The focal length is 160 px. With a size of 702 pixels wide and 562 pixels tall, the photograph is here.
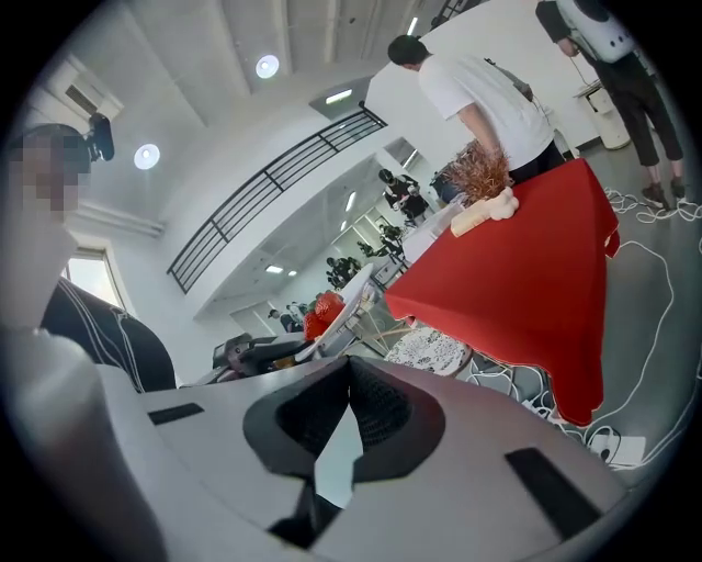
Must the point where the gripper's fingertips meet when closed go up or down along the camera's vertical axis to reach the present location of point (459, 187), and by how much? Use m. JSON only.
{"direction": "up", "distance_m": 0.349}

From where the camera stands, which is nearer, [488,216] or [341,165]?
[488,216]

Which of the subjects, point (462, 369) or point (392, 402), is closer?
point (392, 402)

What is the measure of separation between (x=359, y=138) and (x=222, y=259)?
3849 millimetres

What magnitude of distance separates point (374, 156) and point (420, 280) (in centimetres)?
365.8

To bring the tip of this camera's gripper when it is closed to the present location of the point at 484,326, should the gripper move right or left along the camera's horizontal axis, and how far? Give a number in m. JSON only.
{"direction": "right", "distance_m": 0.238}

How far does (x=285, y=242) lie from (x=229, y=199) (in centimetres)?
155.0

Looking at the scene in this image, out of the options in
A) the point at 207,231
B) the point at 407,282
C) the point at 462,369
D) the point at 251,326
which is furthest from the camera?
the point at 251,326

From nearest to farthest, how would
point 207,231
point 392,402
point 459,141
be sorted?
point 392,402 → point 459,141 → point 207,231

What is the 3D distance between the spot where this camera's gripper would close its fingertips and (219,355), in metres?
0.181

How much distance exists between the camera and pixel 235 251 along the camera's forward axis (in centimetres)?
268.8

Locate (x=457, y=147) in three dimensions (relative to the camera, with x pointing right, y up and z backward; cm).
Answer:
(194.3, 237.8, -224.2)

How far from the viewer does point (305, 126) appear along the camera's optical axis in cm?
286.5

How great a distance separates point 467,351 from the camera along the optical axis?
449 millimetres

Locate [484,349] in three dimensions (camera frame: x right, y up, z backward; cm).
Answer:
(28.6, -15.4, -28.4)

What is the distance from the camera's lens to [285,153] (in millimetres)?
2823

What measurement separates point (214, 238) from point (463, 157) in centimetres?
382.5

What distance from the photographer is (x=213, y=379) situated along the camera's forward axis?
0.136m

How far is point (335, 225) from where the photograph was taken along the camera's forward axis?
191.60 inches

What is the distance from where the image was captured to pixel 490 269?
30.4 centimetres

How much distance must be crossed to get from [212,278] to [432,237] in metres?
3.647

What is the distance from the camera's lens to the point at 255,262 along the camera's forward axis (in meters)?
3.451

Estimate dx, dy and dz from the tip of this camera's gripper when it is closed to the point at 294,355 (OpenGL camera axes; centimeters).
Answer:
(-6.5, -4.5, -8.7)

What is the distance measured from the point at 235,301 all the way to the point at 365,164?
4823 millimetres

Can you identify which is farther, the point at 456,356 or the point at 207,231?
the point at 207,231

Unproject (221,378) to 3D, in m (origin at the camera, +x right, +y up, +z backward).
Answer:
(-0.147, -0.113, -0.142)

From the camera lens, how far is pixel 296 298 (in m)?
4.918
